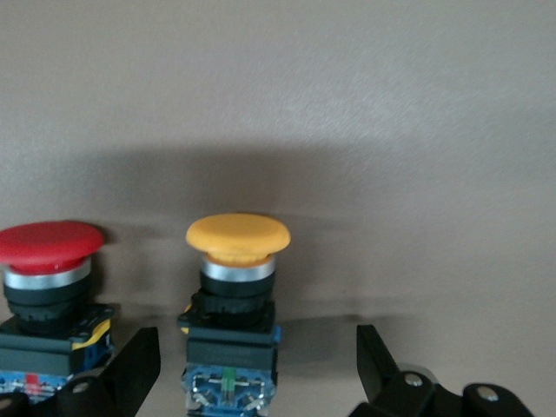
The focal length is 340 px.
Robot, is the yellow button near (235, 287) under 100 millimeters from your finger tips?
yes
